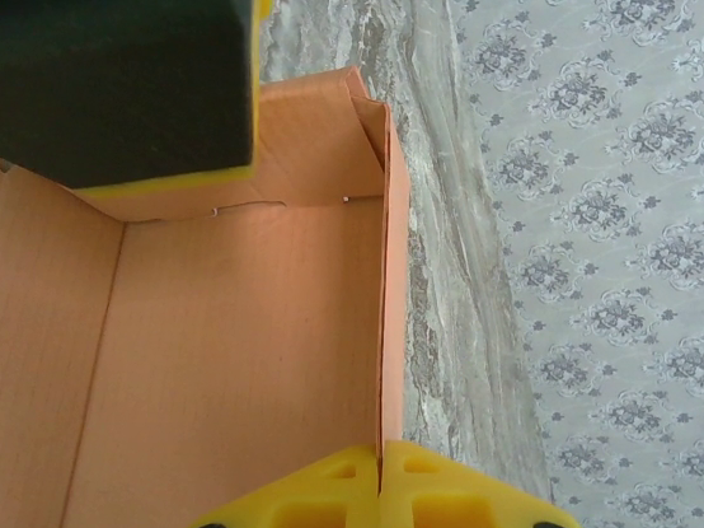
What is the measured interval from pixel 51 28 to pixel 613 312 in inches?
21.62

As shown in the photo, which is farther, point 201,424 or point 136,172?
point 201,424

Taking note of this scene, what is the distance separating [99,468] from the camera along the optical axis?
14.1cm

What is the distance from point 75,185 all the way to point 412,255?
27.1 cm

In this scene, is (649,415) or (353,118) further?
(649,415)

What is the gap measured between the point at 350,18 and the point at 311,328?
259 millimetres

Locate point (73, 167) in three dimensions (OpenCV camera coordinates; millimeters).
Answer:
(-49, -17, 90)

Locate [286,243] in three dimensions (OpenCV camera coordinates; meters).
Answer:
(-0.019, -0.006, 0.145)

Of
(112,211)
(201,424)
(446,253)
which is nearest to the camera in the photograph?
(201,424)

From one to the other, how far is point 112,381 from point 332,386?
6.9 centimetres

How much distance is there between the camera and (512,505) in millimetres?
66

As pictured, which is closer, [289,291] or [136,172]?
[136,172]

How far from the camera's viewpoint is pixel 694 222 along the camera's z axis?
0.452m

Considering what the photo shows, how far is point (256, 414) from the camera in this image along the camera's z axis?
132 millimetres

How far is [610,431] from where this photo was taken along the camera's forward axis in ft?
1.779

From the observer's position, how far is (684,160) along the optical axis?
44.5 centimetres

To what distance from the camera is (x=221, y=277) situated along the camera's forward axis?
148 mm

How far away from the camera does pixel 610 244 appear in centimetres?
49.3

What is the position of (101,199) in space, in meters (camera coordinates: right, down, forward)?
(-0.076, -0.020, 0.153)

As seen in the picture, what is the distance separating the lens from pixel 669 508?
20.93 inches

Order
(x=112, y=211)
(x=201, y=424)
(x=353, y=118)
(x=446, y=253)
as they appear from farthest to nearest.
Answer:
(x=446, y=253) > (x=112, y=211) > (x=201, y=424) > (x=353, y=118)

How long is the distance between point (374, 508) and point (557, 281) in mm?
512

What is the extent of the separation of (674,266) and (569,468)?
0.894ft
